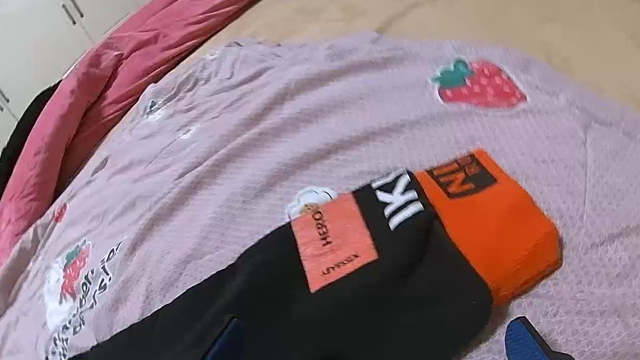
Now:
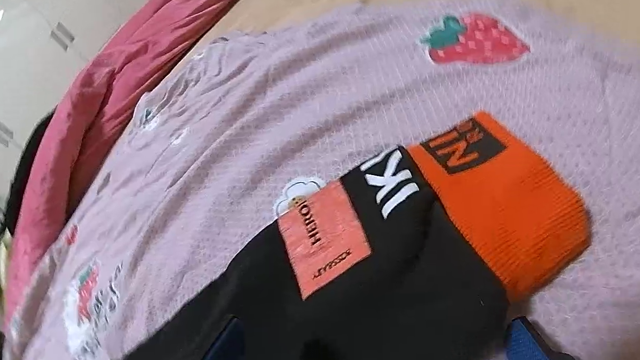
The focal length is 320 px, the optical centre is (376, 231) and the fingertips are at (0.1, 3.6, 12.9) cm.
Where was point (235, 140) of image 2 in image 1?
[252, 145]
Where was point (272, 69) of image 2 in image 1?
[293, 84]
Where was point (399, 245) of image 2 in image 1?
[403, 252]
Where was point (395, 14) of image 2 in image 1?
[410, 49]
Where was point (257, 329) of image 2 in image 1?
[261, 324]
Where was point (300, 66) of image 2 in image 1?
[318, 85]
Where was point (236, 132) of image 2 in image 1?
[254, 137]
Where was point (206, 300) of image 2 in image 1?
[209, 292]
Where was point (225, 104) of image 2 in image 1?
[242, 109]
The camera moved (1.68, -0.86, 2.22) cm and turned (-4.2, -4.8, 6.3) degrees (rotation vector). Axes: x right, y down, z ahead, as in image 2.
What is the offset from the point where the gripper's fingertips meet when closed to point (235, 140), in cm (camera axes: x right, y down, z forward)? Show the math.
Same point in image 1: (252, 145)
Lens distortion: large, but it mostly cancels out here
With the camera's turn undone = (252, 145) rotated by (4.2, 4.8, -6.3) degrees = (270, 135)
Parallax in x = 270 − 235 = 35 px
Pixels from centre = 270 − 376 = -106 px
Depth = (focal length × move right − pixels from centre × move ahead) / parallax = (320 × 1.68 − (-106) × 2.22) / 35 = (537.6 − (-235.32)) / 35 = 772.92 / 35 = 22.1 cm
Right of the camera ≈ -10.7 cm
Down from the camera ≈ -6.9 cm
From the fingertips = (right, down, depth) − fingertips = (-10.7, -6.9, 22.1) − (0.1, 3.6, 12.9) = (-10.8, -10.5, 9.2) cm
Is that point where the fingertips would close? no
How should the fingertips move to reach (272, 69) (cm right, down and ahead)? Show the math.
Same point in image 1: (293, 84)
Lens distortion: large, but it mostly cancels out here
With the camera's turn undone = (293, 84) rotated by (4.2, 4.8, -6.3) degrees = (302, 67)
Parallax in x = 302 − 272 = 30 px
Pixels from centre = 302 − 376 = -74 px
Depth = (focal length × move right − pixels from centre × move ahead) / parallax = (320 × 1.68 − (-74) × 2.22) / 30 = (537.6 − (-164.28)) / 30 = 701.88 / 30 = 23.4 cm
Right of the camera ≈ -8.7 cm
Down from the camera ≈ -13.6 cm
From the fingertips = (right, down, depth) − fingertips = (-8.7, -13.6, 23.4) − (0.1, 3.6, 12.9) = (-8.8, -17.2, 10.5) cm
Is that point where the fingertips would close? no
